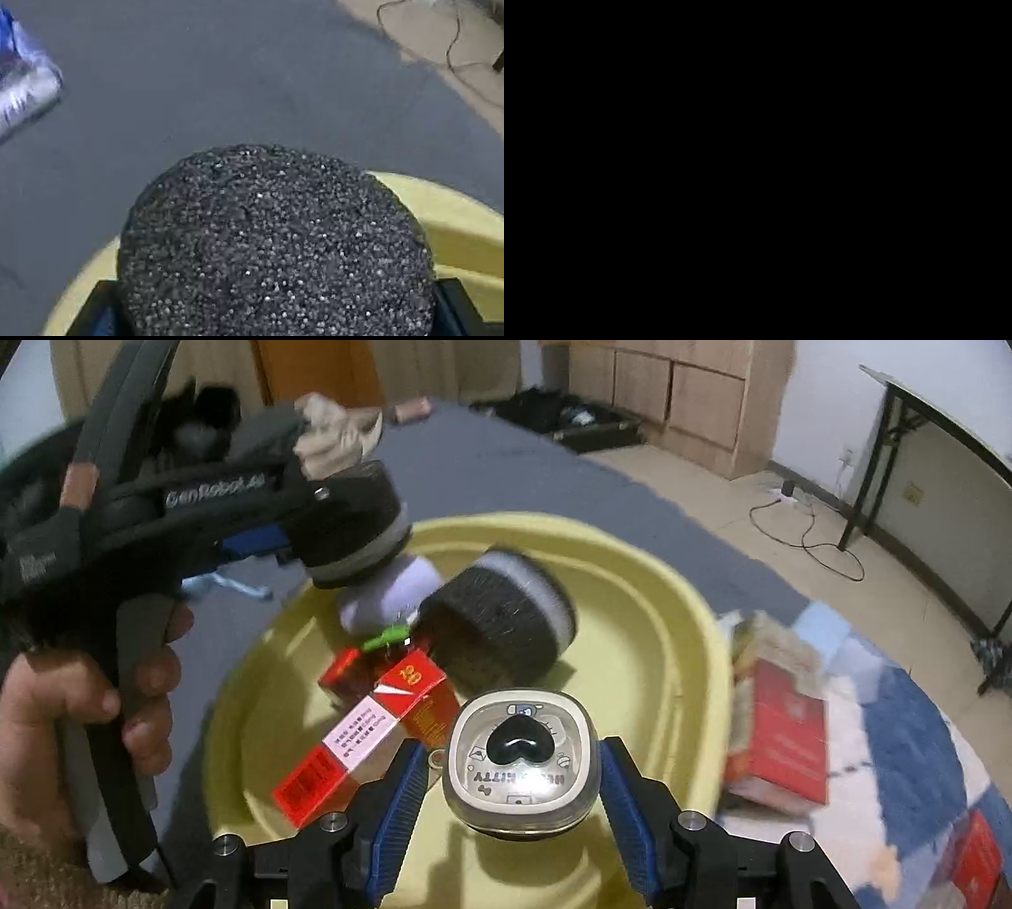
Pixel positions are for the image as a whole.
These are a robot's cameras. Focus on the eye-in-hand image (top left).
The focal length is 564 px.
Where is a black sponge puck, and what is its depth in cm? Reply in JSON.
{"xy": [276, 287], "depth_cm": 10.0}
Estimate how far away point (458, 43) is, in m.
1.599
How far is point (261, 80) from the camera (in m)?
0.279
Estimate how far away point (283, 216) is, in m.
0.110
